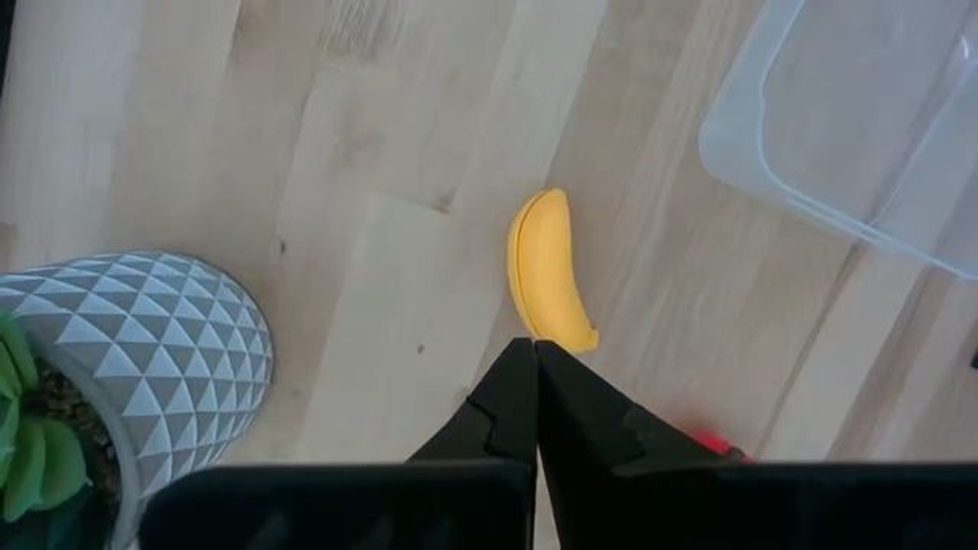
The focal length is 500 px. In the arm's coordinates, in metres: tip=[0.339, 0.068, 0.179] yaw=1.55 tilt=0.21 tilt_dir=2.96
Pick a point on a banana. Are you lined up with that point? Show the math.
Banana: pixel (549, 283)
Spot straight below the gripper: (502, 271)
Error right in the picture ≈ 0.024 m
Error up in the picture ≈ -0.005 m
Picture right, in the arm's axes = (cos(yaw), sin(yaw)) = (cos(1.55), sin(1.55)) = (0.021, 1.000)
Picture up, in the arm's axes = (-sin(yaw), cos(yaw)) = (-1.000, 0.021)
Move = error right × picture right + error up × picture up = 0.024 × (0.021, 1.000) + (-0.005) × (-1.000, 0.021) = (0.006, 0.024) m
New position = tip + move = (0.339, 0.068) + (0.006, 0.024) = (0.345, 0.092) m
Length of the move = √(0.006² + 0.024²) = 0.025 m
Lined up (within 0.02 m)? 0.025 ≥ 0.02, so no
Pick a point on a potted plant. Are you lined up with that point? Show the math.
Potted plant: pixel (107, 384)
Spot straight below the gripper: (502, 271)
Error right in the picture ≈ -0.145 m
Error up in the picture ≈ -0.026 m
Picture right, in the arm's axes = (cos(yaw), sin(yaw)) = (cos(1.55), sin(1.55)) = (0.021, 1.000)
Picture up, in the arm's axes = (-sin(yaw), cos(yaw)) = (-1.000, 0.021)
Move = error right × picture right + error up × picture up = -0.145 × (0.021, 1.000) + (-0.026) × (-1.000, 0.021) = (0.023, -0.146) m
New position = tip + move = (0.339, 0.068) + (0.023, -0.146) = (0.362, -0.078) m
Length of the move = √(0.023² + (-0.146)²) = 0.148 m
Lined up (within 0.02 m)? 0.148 ≥ 0.02, so no
